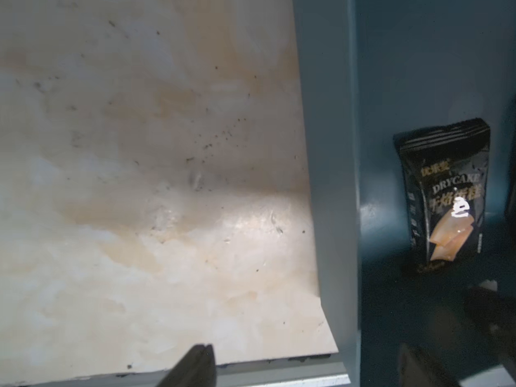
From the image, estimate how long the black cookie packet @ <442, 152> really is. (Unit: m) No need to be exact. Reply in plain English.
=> The length of the black cookie packet @ <442, 152> is about 0.08 meters.
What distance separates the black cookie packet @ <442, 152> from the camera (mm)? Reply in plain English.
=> Looking through the camera, the black cookie packet @ <442, 152> is about 144 millimeters away.
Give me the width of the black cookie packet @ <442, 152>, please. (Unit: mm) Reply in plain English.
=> Width-wise, the black cookie packet @ <442, 152> comes in at 44 millimeters.
